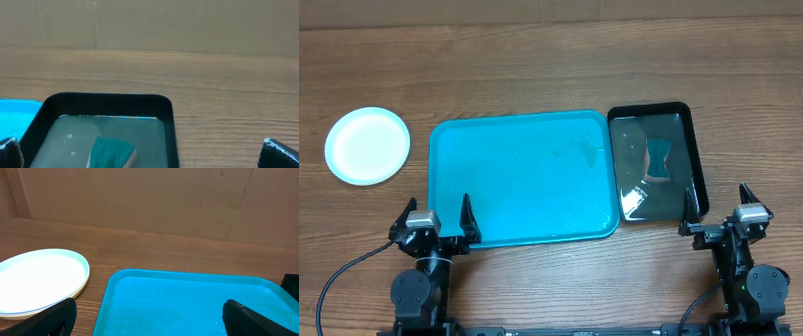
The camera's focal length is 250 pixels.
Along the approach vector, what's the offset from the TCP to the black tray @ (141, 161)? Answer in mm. 161 millimeters.
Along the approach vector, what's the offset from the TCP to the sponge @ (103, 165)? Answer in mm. 129 millimeters.
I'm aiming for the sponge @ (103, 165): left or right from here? Left.
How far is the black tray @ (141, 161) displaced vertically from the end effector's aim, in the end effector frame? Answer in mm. Down by 175 millimeters.
